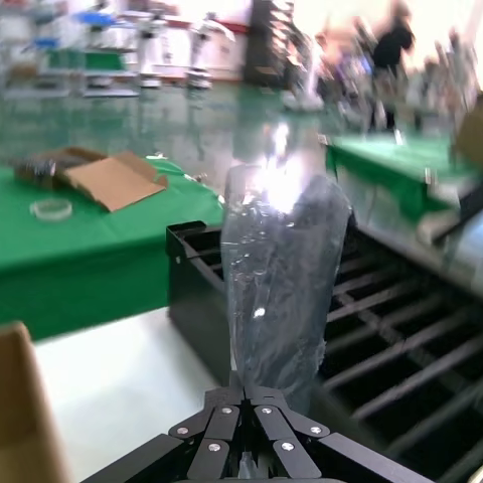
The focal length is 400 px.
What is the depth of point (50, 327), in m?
0.850
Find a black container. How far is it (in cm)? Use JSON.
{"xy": [432, 377], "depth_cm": 41.4}
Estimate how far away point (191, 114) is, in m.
5.690
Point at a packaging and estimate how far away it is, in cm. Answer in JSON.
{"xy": [38, 170], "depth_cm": 111.2}
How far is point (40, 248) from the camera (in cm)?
82.5
